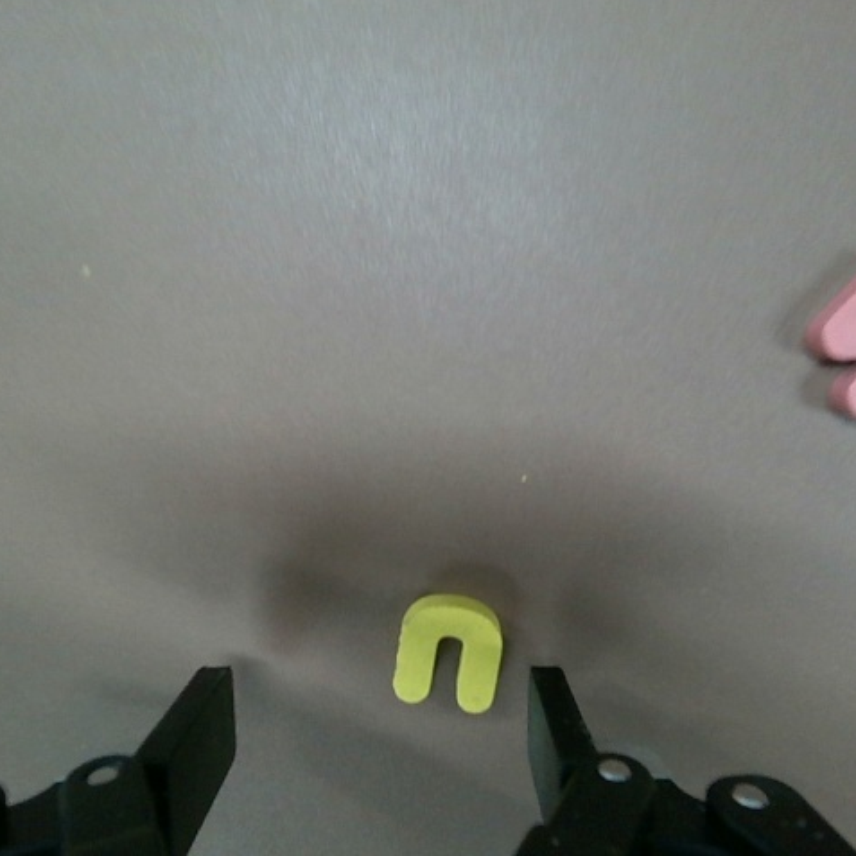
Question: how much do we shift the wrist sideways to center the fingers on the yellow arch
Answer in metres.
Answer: Best guess: 0.013m to the right.

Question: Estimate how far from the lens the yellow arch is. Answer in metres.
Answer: Looks like 0.155m.

